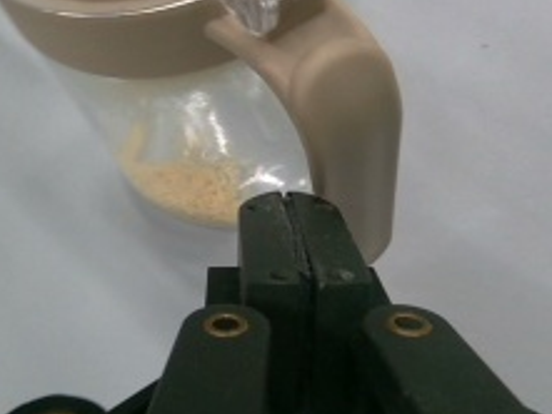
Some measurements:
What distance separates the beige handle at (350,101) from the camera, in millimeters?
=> It's roughly 91 mm from the lens.
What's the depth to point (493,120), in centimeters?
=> Looks like 17.5 cm.
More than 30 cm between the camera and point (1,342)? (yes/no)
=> no
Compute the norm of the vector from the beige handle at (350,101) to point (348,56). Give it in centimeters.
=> Straight line: 0.7 cm.
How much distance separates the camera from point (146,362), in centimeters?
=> It's 15.6 cm away.
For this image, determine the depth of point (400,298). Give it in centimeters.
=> Around 15.5 cm.
